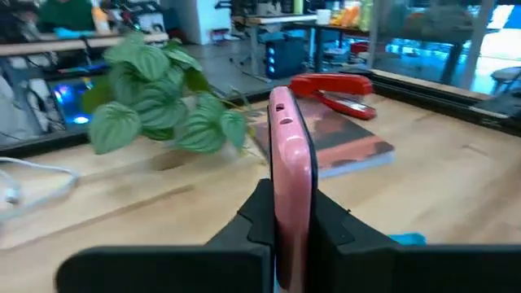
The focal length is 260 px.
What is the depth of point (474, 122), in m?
0.427
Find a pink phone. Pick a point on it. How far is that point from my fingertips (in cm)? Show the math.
Where the fingertips would meet: pixel (286, 194), depth ≈ 11.0 cm
Pink phone: pixel (291, 150), depth ≈ 7.6 cm
Forward = object depth - fingertip depth = 7.6 - 11.0 = -3.4 cm
Right of the fingertips ≈ -0.2 cm
Down from the fingertips ≈ -1.8 cm
Straight-line distance = √(forward² + right² + down²) = √((-3.4)² + (-0.2)² + (-1.8)²) = 3.9 cm
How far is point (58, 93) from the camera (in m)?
1.969
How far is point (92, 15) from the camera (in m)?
2.232
